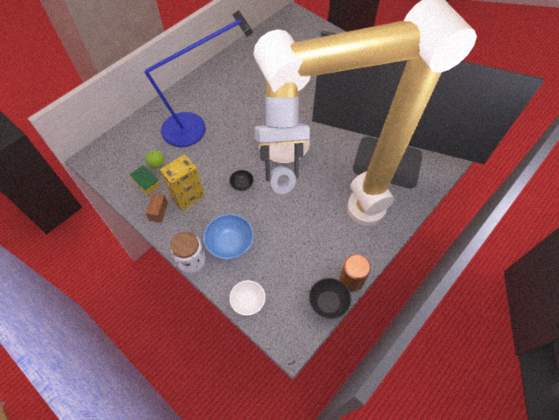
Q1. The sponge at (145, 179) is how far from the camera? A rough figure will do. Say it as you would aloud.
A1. one hundred forty centimetres

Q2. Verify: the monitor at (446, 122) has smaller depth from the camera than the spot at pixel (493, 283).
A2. yes

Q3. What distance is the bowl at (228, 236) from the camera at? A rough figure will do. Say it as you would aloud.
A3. one hundred thirty-three centimetres

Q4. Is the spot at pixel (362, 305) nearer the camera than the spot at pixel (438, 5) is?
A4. no

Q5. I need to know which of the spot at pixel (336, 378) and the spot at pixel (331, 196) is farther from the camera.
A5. the spot at pixel (336, 378)

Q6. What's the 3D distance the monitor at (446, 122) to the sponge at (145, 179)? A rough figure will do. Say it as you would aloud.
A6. ninety-five centimetres

